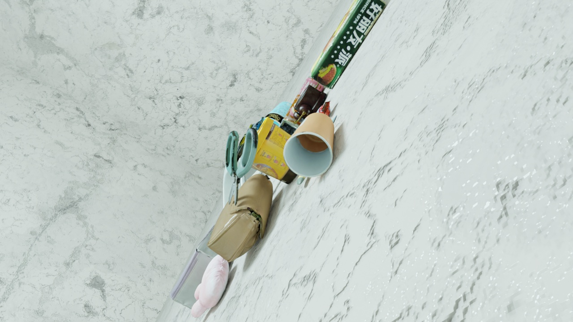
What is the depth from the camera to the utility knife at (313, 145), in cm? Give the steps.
Edges: (311, 113), (311, 177)
True size parallel to the image plane ~ 12.1 cm
Apparent size = 177 - 113 = 64 px
Focal length ~ 410 px
Depth = focal length * true size / apparent size = 410 * 12.1 / 64 = 77.5 cm
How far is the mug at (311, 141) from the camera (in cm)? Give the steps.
Edges: (311, 113), (311, 177)
True size parallel to the image plane ~ 10.9 cm
Apparent size = 177 - 113 = 64 px
Depth = focal length * true size / apparent size = 410 * 10.9 / 64 = 69.8 cm
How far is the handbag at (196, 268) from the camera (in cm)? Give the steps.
Edges: (213, 228), (176, 302)
True size parallel to the image plane ~ 22.1 cm
Apparent size = sqrt((213 - 176)**2 + (302 - 228)**2) = 83 px
Depth = focal length * true size / apparent size = 410 * 22.1 / 83 = 109.2 cm
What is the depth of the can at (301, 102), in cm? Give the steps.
Edges: (320, 83), (293, 127)
True size parallel to the image plane ~ 14.6 cm
Apparent size = sqrt((320 - 293)**2 + (127 - 83)**2) = 52 px
Depth = focal length * true size / apparent size = 410 * 14.6 / 52 = 115.1 cm
